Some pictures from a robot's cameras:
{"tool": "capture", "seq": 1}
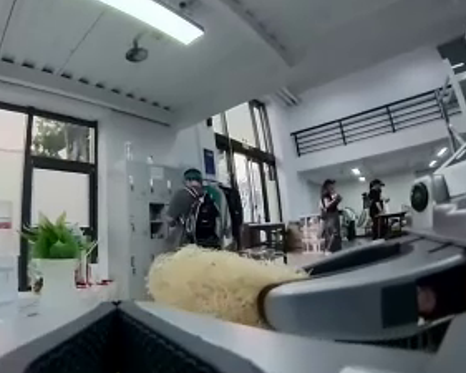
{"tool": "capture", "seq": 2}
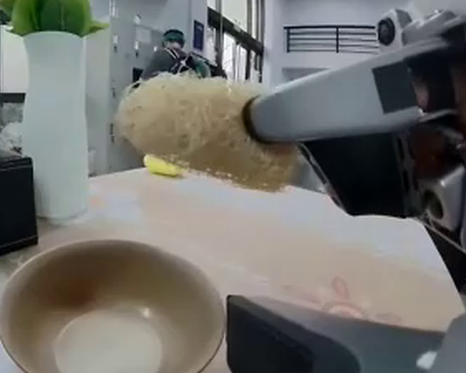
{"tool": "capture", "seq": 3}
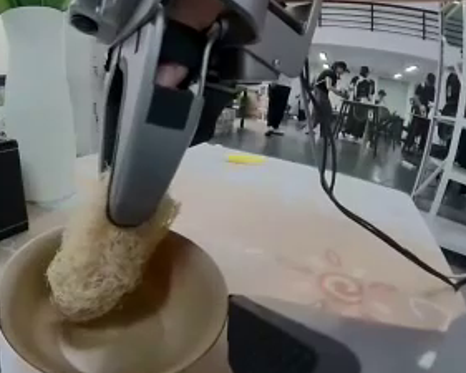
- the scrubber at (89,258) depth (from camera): 0.1 m
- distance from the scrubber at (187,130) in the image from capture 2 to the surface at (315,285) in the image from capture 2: 0.2 m
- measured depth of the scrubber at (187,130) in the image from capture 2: 0.1 m
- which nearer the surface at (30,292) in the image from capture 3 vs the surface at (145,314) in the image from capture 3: the surface at (30,292) in the image from capture 3
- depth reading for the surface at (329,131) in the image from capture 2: 0.1 m
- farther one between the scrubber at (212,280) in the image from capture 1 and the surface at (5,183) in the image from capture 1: the surface at (5,183) in the image from capture 1
